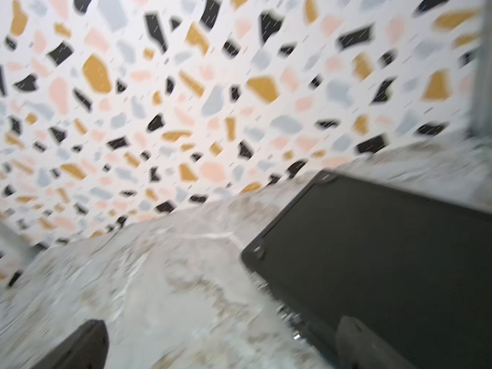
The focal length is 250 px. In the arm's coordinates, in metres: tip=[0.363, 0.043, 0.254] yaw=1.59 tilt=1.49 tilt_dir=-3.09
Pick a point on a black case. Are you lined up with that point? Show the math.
Black case: pixel (429, 277)
Spot straight below the gripper: below the picture
Offset right in the picture ≈ 0.144 m
Offset up in the picture ≈ 0.106 m
Picture right, in the arm's axes = (cos(yaw), sin(yaw)) = (cos(1.59), sin(1.59)) = (-0.019, 1.000)
Picture up, in the arm's axes = (-sin(yaw), cos(yaw)) = (-1.000, -0.019)
Move = offset right × picture right + offset up × picture up = 0.144 × (-0.019, 1.000) + 0.106 × (-1.000, -0.019) = (-0.109, 0.142) m
Goal = tip + move = (0.363, 0.043) + (-0.109, 0.142) = (0.254, 0.185) m
Length of the move = √((-0.109)² + 0.142²) = 0.179 m
Lined up (within 0.02 m)? 0.179 ≥ 0.02, so no
